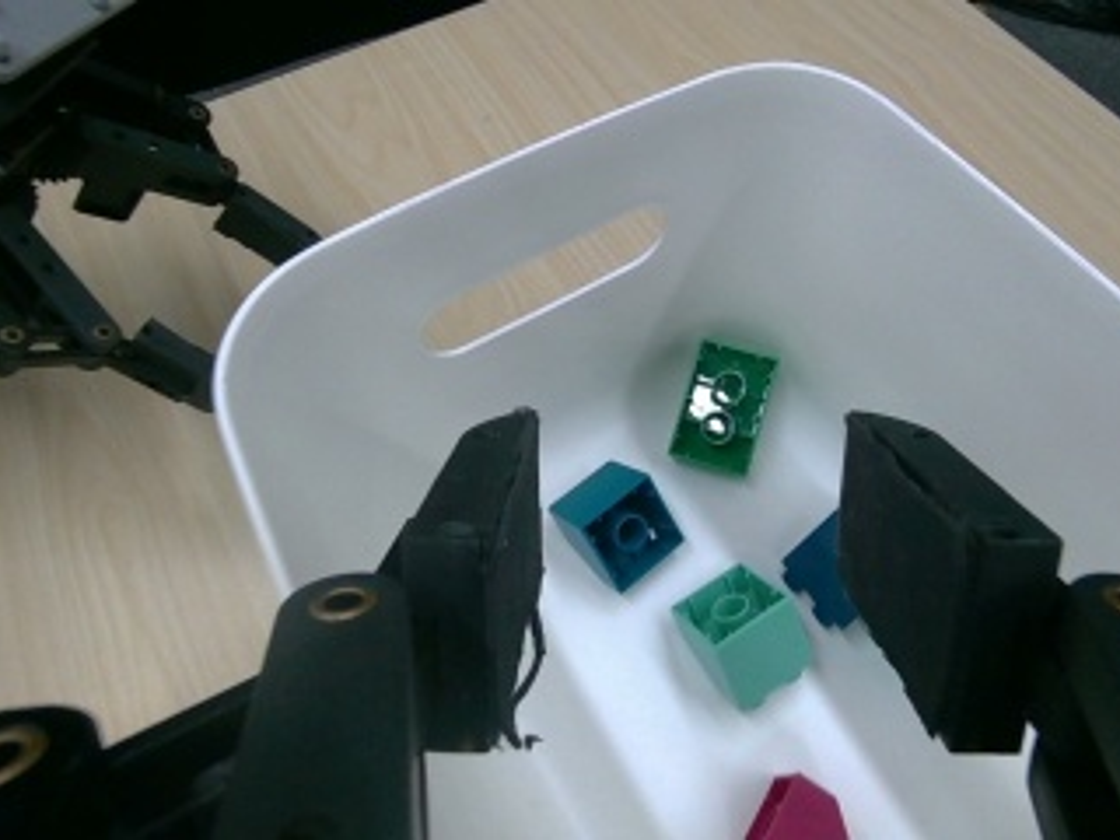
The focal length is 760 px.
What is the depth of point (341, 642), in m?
0.062
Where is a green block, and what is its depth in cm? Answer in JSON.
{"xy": [715, 432], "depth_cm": 29.5}
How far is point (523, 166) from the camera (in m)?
0.188
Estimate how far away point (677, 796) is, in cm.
25.1
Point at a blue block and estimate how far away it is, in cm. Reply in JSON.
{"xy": [614, 516], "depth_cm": 27.2}
